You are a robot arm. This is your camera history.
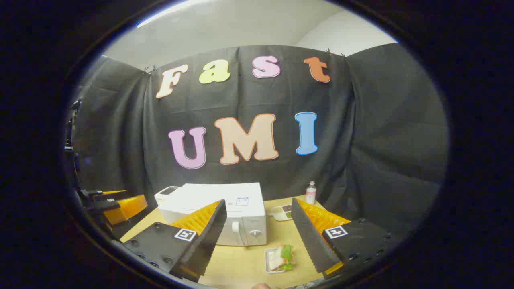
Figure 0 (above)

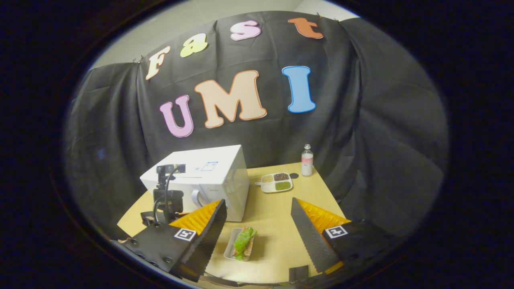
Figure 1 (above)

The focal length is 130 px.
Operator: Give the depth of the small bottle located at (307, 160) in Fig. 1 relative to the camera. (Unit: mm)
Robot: From the lens, the small bottle located at (307, 160) in Fig. 1 is about 603 millimeters away.
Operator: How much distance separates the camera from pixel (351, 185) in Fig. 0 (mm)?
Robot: Measured from the camera, pixel (351, 185) in Fig. 0 is 792 millimeters away.
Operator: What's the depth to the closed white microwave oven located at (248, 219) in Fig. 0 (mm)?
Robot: The closed white microwave oven located at (248, 219) in Fig. 0 lies at roughly 365 millimeters from the camera.
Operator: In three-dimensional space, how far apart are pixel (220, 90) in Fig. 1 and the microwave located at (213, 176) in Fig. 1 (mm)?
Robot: Taking depth into account, pixel (220, 90) in Fig. 1 and the microwave located at (213, 176) in Fig. 1 are 507 millimeters apart.
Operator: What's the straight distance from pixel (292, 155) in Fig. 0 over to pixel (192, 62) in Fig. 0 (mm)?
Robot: The direct distance between pixel (292, 155) in Fig. 0 and pixel (192, 62) in Fig. 0 works out to 1046 millimeters.
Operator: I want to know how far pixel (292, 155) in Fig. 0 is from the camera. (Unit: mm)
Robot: Measured from the camera, pixel (292, 155) in Fig. 0 is 784 millimeters away.
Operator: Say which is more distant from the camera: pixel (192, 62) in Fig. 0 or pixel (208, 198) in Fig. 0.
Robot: Of pixel (192, 62) in Fig. 0 and pixel (208, 198) in Fig. 0, the one sitting further away is pixel (192, 62) in Fig. 0.
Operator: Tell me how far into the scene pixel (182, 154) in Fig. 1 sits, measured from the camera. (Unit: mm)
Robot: Pixel (182, 154) in Fig. 1 appears at a camera distance of 581 millimeters.
